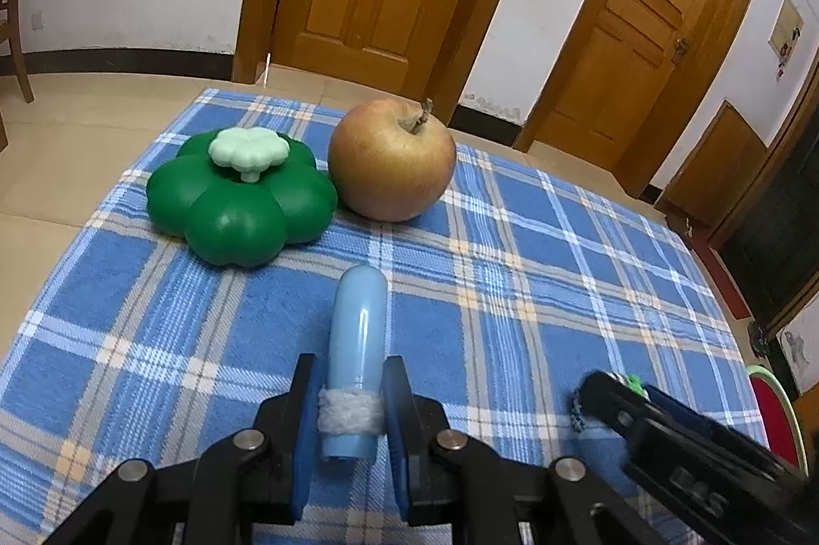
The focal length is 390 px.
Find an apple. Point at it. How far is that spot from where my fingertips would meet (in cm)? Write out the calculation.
Where the fingertips would meet: pixel (355, 367), depth: about 13.1 cm
Apple: pixel (390, 150), depth: about 18.1 cm
Forward = object depth - fingertip depth = 18.1 - 13.1 = 5.0 cm
Right of the fingertips: about 1.7 cm
Down from the fingertips: about -9.1 cm
Straight-line distance = sqrt(forward^2 + right^2 + down^2) = sqrt(5.0^2 + 1.7^2 + (-9.1)^2) = 10.5 cm
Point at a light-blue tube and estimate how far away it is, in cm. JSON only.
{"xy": [361, 295], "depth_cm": 12.1}
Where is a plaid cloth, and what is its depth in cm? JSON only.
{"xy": [526, 284], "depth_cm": 21.4}
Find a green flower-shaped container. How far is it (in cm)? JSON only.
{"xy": [235, 221], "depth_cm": 15.9}
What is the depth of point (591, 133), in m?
1.834
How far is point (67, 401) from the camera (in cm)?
10.8
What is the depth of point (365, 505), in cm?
11.6
